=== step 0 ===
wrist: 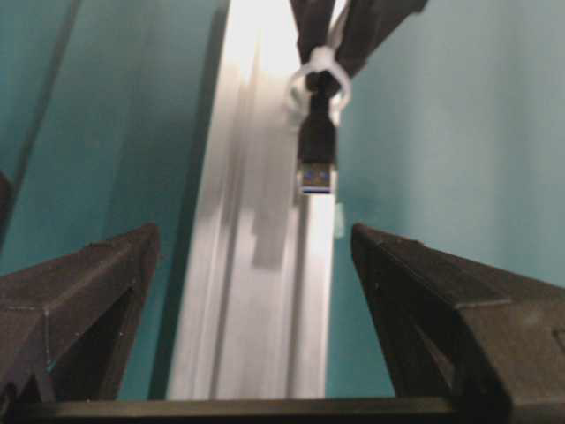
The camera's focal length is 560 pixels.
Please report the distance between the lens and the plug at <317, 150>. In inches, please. 8.0
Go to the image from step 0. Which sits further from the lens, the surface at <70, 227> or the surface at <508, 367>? surface at <70, 227>
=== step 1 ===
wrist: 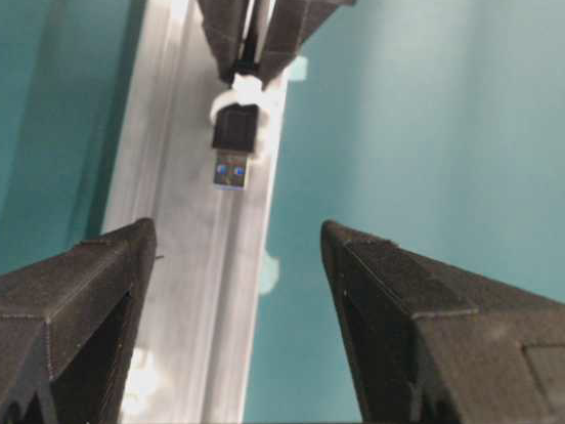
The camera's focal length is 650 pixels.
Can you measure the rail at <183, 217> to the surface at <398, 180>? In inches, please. 3.8
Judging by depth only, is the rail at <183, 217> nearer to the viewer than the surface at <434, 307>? No
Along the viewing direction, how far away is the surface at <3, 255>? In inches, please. 9.6
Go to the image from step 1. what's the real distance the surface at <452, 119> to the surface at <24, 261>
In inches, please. 7.5
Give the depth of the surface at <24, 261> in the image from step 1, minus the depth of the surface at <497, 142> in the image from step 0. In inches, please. -1.7
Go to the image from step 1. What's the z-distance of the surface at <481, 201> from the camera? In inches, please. 11.2
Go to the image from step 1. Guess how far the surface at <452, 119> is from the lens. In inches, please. 11.5
